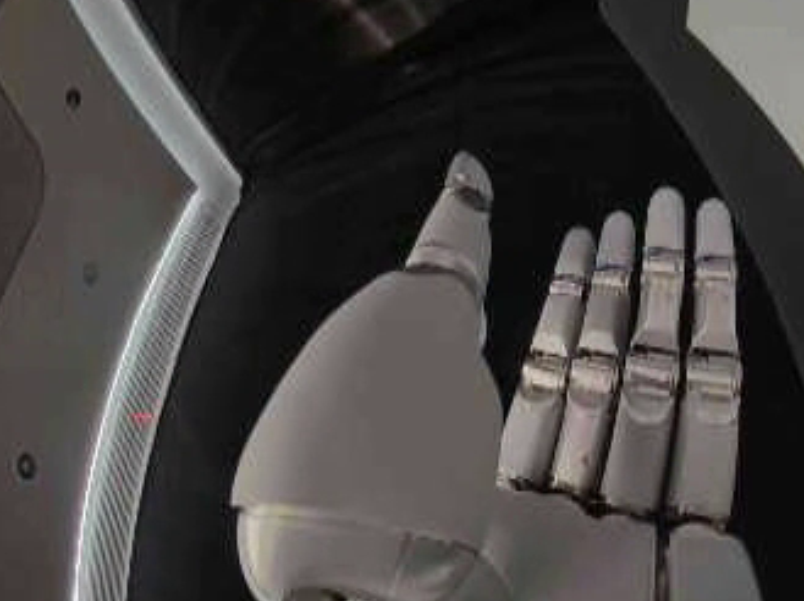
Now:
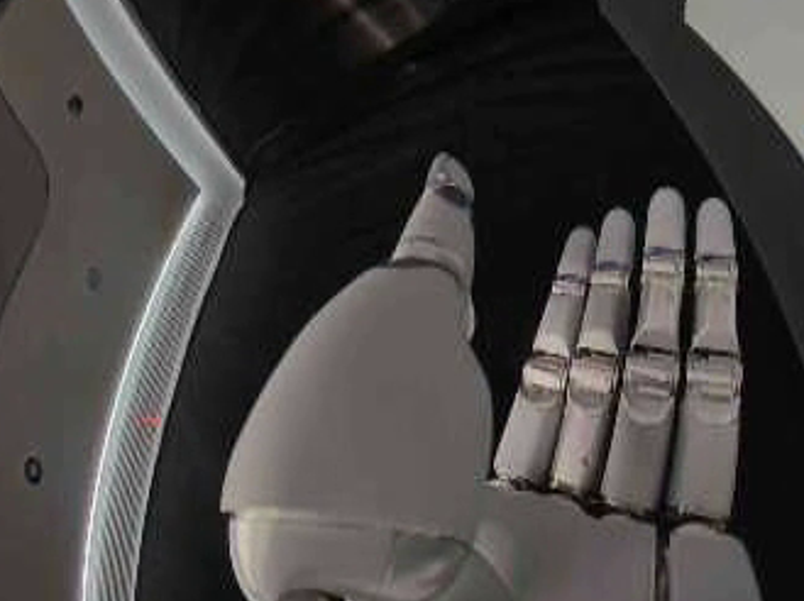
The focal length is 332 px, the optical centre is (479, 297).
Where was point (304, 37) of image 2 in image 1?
[303, 36]
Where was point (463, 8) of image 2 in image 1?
[463, 9]
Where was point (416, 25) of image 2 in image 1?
[416, 25]
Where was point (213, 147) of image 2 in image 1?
[211, 145]
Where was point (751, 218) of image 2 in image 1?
[750, 224]
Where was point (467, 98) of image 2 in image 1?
[467, 100]
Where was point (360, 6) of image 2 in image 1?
[360, 5]
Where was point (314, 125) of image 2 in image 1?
[312, 124]
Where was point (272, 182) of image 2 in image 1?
[270, 180]
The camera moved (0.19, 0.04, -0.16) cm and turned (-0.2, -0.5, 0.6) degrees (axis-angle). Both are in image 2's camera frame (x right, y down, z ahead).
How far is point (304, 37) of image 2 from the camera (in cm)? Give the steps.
Match in image 1: (303, 36)
Lens distortion: too large to triangulate
Depth ≈ 117.7 cm
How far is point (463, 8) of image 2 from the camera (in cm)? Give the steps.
Match in image 1: (463, 9)
Lens distortion: too large to triangulate
Depth ≈ 114.8 cm
